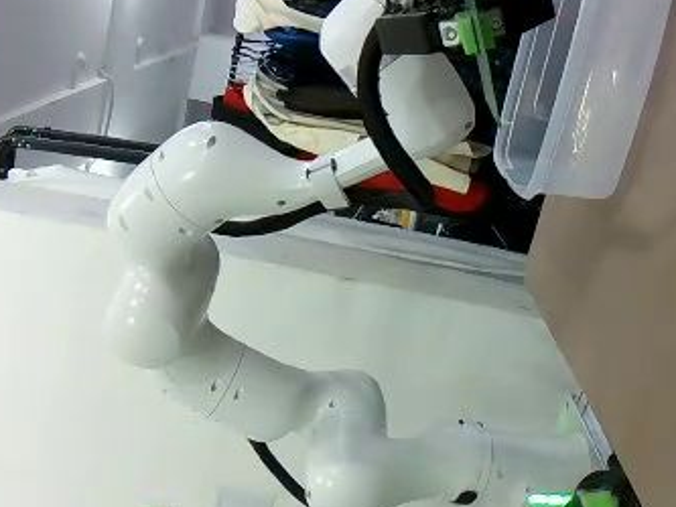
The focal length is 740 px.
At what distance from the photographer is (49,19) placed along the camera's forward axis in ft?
10.502

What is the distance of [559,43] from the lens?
2.723 ft

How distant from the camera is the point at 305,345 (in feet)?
6.913

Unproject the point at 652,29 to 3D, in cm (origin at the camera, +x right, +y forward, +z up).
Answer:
(32.1, 68.7, 23.7)

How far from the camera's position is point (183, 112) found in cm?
616.2

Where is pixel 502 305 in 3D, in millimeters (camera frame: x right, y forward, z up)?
(472, 2066, -146)

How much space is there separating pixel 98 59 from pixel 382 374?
2.841 meters

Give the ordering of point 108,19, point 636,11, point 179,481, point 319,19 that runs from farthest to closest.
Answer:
point 108,19 > point 179,481 > point 319,19 > point 636,11

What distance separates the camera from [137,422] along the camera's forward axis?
219.2cm

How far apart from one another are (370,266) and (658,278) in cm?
151.1

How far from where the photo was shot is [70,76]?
3.629 m

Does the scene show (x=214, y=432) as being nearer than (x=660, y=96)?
No

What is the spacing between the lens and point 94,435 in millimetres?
2216

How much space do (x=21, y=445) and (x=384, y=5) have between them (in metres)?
2.160

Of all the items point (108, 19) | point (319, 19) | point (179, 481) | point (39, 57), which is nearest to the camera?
point (319, 19)

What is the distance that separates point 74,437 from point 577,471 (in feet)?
5.829

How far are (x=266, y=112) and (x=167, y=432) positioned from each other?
102.4cm

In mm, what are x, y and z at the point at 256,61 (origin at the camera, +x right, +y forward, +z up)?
(-236, 2076, 558)

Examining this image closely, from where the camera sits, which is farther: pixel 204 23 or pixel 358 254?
pixel 204 23

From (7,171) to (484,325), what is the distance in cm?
159.5

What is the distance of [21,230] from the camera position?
200.0 centimetres

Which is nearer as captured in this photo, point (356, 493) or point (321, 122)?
point (356, 493)

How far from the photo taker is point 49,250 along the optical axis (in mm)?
2016
